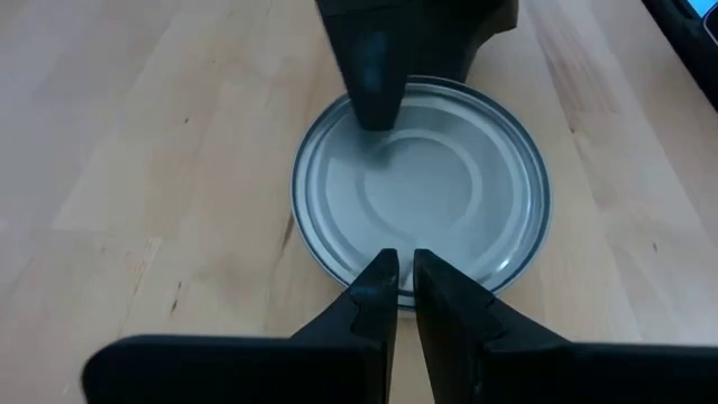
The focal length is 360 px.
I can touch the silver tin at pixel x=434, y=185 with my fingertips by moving 1.6 cm right, 1.8 cm up and 2.9 cm forward.
